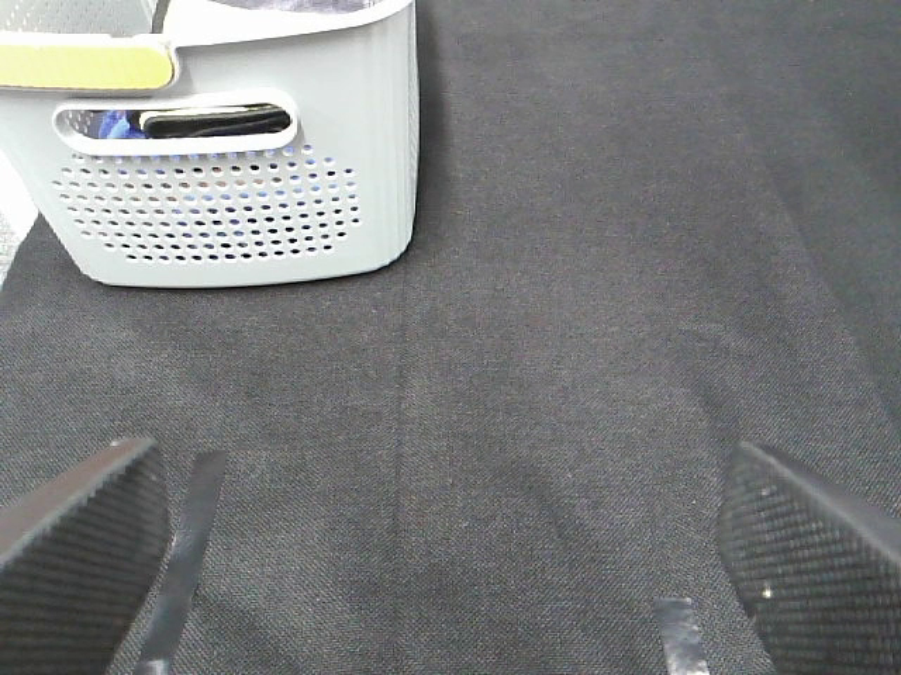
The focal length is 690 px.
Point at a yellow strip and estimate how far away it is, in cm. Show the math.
Pixel: (86, 63)
Edge pixels: (86, 89), (87, 44)
Apparent size = √((87 - 86)² + (89 - 44)²) = 45 px
Real size ≈ 2.1 cm
Distance from the camera = focal length · real size / apparent size = 690 · 2.1 / 45 = 32.2 cm
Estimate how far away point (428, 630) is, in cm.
32.5
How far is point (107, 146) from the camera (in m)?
0.365
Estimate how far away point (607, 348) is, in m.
0.420
